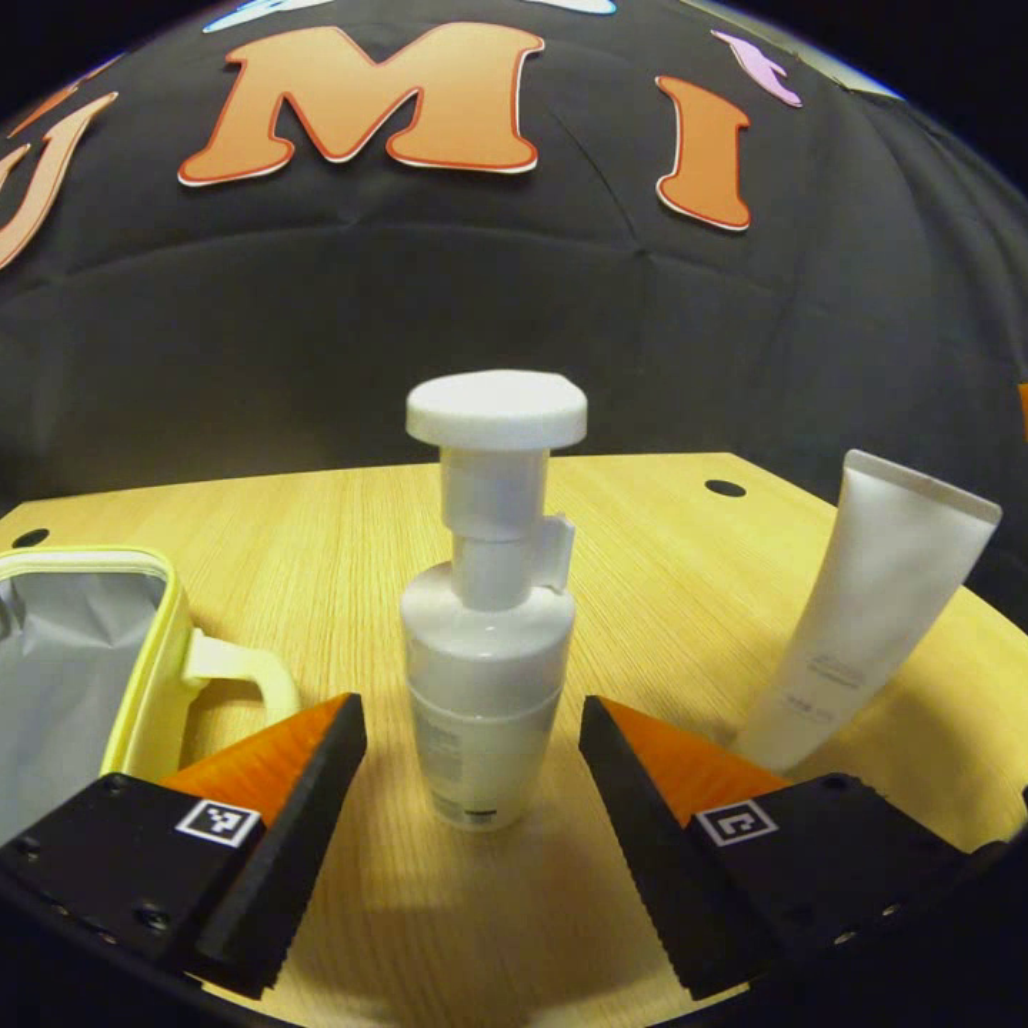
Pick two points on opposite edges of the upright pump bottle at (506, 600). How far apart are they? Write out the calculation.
Real size ≈ 4.3 cm
Opposite edges: (401, 596), (574, 603)
Size in pixels = sqrt((574 - 401)^2 + (603 - 596)^2) = 173 px
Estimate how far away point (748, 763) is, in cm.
8.6
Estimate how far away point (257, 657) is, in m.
0.204
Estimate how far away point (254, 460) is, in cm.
49.4
